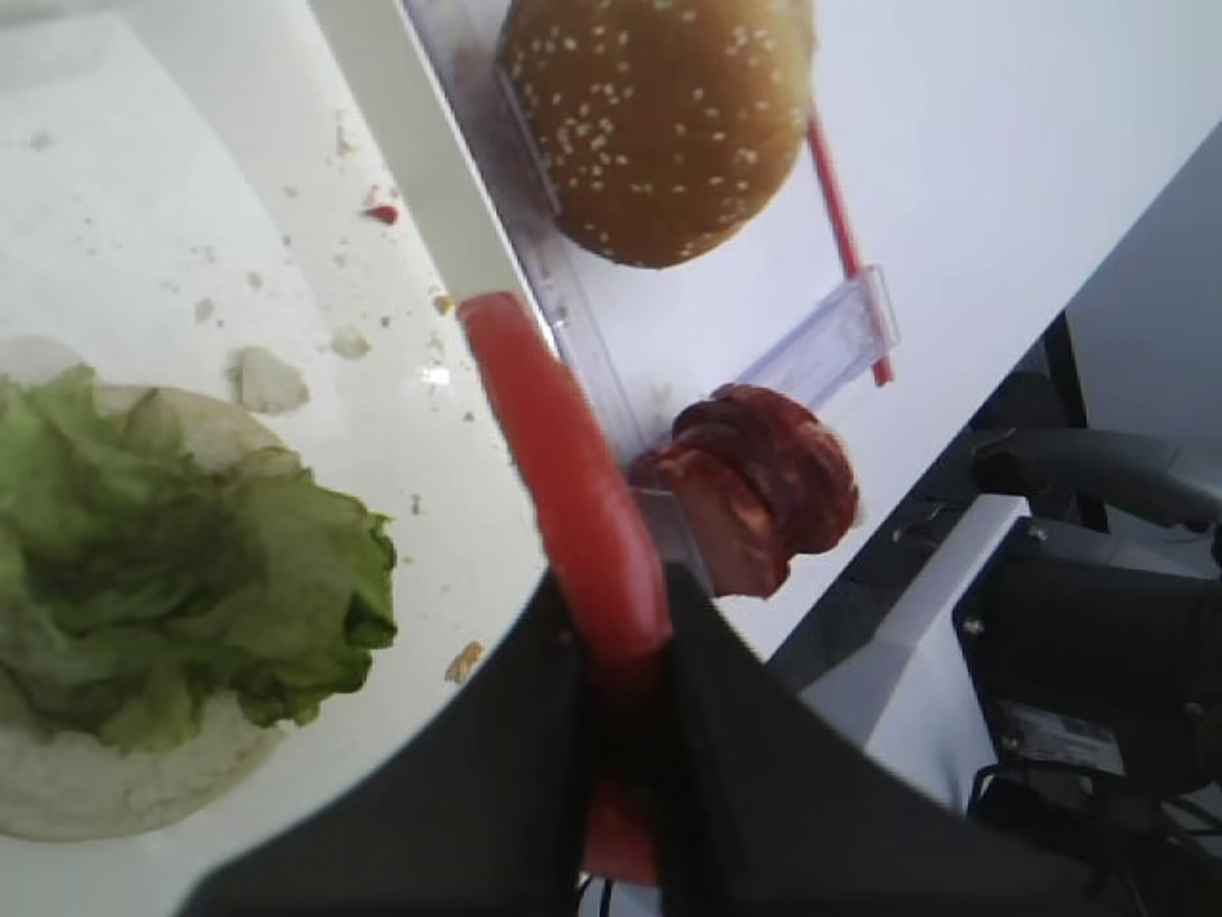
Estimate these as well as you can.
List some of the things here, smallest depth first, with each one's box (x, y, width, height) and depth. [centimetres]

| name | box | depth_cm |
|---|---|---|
| green lettuce | [0, 369, 395, 382] | 16.1 |
| white tray | [0, 0, 542, 917] | 21.1 |
| clear plastic container | [405, 0, 492, 573] | 36.2 |
| red stick | [808, 105, 86, 281] | 39.4 |

